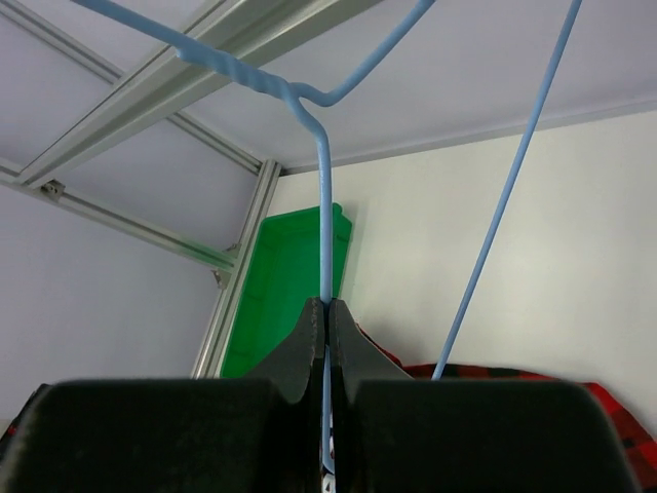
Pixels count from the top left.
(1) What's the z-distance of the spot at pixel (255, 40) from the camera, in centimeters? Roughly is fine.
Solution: 20cm
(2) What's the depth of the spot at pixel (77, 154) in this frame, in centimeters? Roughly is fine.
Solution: 44cm
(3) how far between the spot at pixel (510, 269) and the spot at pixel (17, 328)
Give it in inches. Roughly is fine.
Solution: 33in
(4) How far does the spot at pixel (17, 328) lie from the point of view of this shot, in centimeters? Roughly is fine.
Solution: 72cm
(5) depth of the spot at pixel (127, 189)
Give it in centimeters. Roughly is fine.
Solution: 87cm
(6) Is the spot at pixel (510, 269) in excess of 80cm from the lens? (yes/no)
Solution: no
